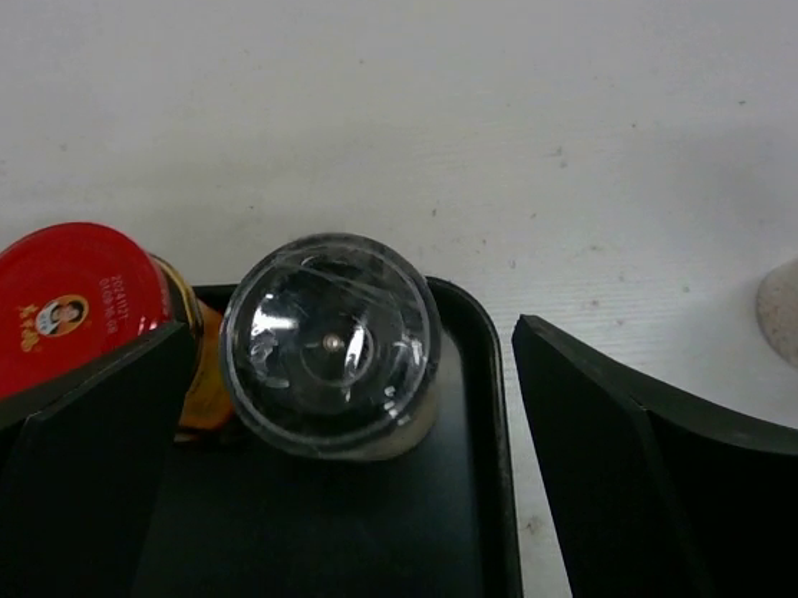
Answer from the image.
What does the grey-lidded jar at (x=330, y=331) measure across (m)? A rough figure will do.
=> Around 0.06 m.
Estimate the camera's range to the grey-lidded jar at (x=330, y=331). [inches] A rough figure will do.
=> Around 6 in.
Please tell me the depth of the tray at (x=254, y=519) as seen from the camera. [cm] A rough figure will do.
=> Around 26 cm.
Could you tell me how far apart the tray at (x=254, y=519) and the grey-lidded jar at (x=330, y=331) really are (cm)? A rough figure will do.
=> Around 16 cm.
